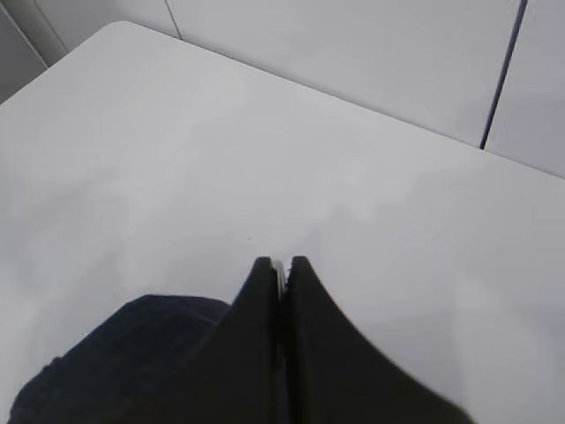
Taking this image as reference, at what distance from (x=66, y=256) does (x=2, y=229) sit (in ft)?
0.293

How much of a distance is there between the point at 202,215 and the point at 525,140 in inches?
10.75

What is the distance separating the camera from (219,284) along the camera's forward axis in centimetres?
34.6

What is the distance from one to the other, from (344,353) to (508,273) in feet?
0.914

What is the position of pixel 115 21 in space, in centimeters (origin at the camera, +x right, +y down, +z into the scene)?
(-24.0, -24.8, 62.1)

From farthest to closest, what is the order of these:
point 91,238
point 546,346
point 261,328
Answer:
point 91,238 → point 546,346 → point 261,328

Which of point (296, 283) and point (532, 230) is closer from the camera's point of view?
point (296, 283)

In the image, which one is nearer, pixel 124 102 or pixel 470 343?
pixel 470 343

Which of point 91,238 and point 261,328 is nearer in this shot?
point 261,328

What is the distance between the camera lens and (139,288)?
1.176 ft

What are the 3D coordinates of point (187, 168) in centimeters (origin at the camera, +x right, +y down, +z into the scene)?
(-9.5, -2.7, 42.4)

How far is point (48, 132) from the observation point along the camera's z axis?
1.630ft

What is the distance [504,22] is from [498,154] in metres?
0.120

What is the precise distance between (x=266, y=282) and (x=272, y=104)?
36.9 cm

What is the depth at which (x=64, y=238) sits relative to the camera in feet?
1.325

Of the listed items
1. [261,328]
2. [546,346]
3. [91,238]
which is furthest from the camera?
[91,238]

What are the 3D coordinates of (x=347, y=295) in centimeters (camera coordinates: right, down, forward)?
(4.7, 7.4, 32.2)

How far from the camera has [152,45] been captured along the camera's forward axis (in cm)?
55.5

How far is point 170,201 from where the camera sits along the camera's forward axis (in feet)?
1.326

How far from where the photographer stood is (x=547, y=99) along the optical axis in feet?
0.999

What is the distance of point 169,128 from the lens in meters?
0.462

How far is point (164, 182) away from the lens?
419mm

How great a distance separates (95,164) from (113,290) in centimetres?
15.2
